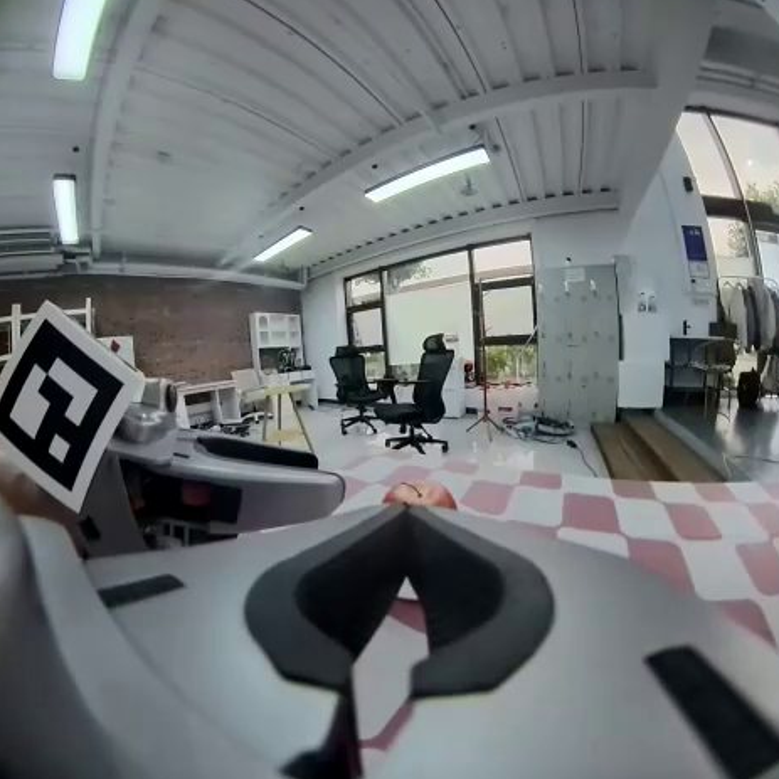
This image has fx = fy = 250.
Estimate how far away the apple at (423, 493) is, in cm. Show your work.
Actual size ≈ 6.9 cm
Edges: (388, 489), (453, 497)
Apparent size = √((453 - 388)² + (497 - 489)²) = 65 px
Depth = focal length × actual size / apparent size = 250 × 6.9 / 65 = 26.5 cm
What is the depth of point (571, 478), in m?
0.38
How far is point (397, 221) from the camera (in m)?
3.45
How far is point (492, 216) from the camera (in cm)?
319.4
